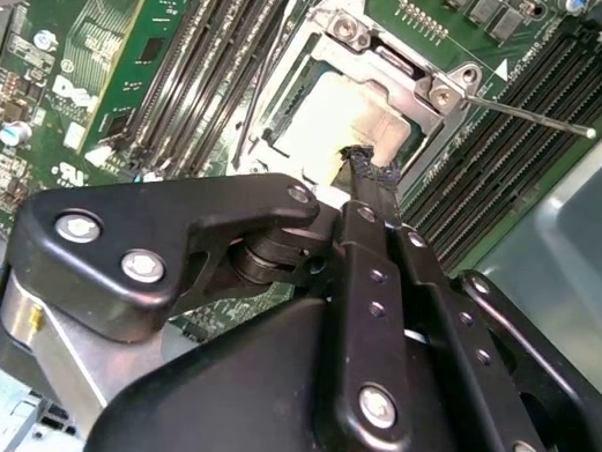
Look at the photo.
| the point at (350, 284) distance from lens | 8.6 cm |
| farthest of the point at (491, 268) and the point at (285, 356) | the point at (491, 268) |
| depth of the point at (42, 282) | 7.1 cm |
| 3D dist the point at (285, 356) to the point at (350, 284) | 1.9 cm |
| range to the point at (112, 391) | 6.6 cm |
